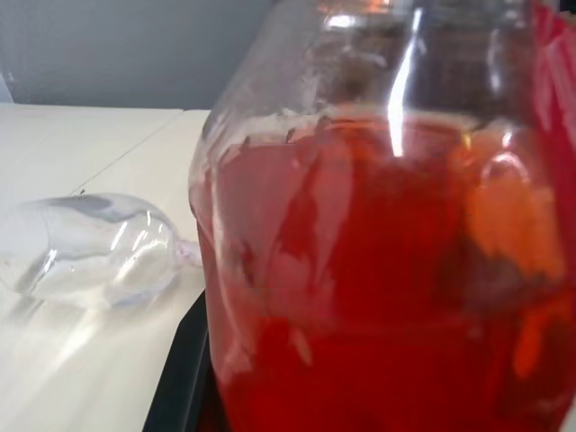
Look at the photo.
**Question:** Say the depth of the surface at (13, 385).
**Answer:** Roughly 0.175 m.

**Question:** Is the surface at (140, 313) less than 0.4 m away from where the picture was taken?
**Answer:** Yep.

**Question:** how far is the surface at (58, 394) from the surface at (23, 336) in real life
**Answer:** Roughly 0.053 m.

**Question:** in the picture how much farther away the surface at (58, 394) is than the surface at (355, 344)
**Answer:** Roughly 0.096 m.

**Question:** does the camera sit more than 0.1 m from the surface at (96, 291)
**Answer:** Yep.

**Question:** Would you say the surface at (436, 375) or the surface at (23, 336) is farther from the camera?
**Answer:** The surface at (23, 336).

